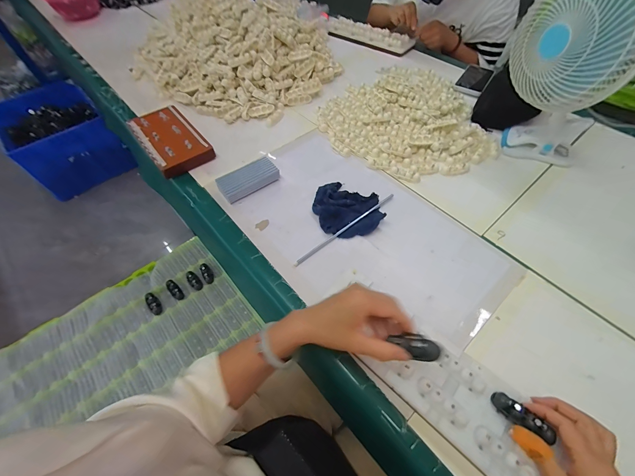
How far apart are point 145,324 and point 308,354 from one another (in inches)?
18.72

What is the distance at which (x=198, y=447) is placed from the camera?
285mm

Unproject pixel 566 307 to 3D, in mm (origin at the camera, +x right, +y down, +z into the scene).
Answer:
(383, 107, 418)

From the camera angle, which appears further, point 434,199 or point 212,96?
point 212,96

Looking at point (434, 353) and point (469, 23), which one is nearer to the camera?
point (434, 353)

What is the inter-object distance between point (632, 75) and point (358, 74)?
24.66 inches

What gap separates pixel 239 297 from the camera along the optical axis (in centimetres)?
68.7

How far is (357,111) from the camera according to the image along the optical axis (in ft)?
2.314

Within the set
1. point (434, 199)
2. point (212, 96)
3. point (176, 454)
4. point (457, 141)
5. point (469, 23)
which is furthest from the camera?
point (469, 23)

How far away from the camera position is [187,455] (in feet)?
0.883

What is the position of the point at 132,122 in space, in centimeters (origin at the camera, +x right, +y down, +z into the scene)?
(-43.6, -27.2, 64.3)

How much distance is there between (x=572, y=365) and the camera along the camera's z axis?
0.369 m

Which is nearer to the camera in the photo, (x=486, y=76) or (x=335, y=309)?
(x=335, y=309)

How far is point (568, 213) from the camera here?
55.7 centimetres

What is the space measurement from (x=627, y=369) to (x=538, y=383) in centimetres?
12.9

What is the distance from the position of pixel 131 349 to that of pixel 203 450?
46.1 cm

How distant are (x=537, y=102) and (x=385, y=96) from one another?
1.109 ft

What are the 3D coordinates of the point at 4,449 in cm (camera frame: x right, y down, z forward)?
(-19.7, 13.3, 17.1)

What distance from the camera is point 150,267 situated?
744 mm

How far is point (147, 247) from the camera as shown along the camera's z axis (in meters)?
1.656

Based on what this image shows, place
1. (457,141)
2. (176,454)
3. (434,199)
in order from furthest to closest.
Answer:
1. (457,141)
2. (434,199)
3. (176,454)

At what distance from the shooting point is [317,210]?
51.3 centimetres

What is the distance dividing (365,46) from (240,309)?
93.7 centimetres
